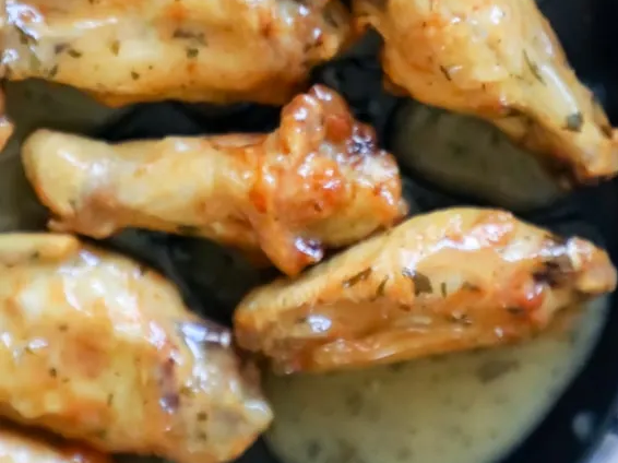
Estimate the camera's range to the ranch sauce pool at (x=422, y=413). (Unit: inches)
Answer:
Approximately 14.7 inches
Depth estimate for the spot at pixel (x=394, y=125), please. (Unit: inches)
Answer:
Approximately 14.9 inches
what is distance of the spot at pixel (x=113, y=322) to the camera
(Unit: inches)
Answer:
Approximately 13.9 inches
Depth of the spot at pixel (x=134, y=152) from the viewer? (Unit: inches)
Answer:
Approximately 14.3 inches
